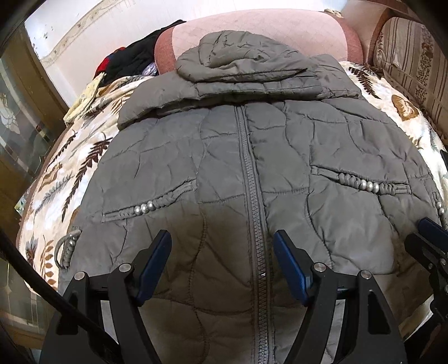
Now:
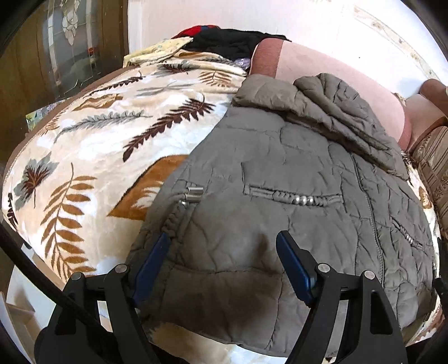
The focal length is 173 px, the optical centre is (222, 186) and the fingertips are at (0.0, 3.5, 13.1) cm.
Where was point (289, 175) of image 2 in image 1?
[133, 188]
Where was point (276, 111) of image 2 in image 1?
[145, 116]
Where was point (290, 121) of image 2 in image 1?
[162, 116]
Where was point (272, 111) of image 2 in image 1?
[142, 118]
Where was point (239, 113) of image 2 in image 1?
[114, 141]
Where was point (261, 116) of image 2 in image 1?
[131, 131]
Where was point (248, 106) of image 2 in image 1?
[126, 127]
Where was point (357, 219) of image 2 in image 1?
[213, 205]
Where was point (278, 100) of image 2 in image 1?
[138, 107]
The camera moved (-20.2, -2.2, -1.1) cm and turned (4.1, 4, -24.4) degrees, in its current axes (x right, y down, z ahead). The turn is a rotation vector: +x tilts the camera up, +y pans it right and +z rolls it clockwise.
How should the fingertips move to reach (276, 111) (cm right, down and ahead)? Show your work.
Match in image 1: (145, 116)
Lens distortion: too large to triangulate
Depth: about 29.5 cm
Right of the camera: about 10.2 cm
Down from the camera: about -14.4 cm
From the fingertips = (right, down, depth) - fingertips = (10.2, -14.4, 29.5) - (0.0, 3.5, 13.1) = (10.2, -17.9, 16.4) cm
Would the fingertips close on that exact spot? no
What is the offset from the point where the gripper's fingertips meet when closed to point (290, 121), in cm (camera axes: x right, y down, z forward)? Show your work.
Match in image 1: (162, 116)
Lens distortion: too large to triangulate
Depth: about 29.3 cm
Right of the camera: about 12.8 cm
Down from the camera: about -12.3 cm
From the fingertips = (right, down, depth) - fingertips = (12.8, -12.3, 29.3) - (0.0, 3.5, 13.1) = (12.8, -15.8, 16.2) cm
Would the fingertips close on that exact spot? no
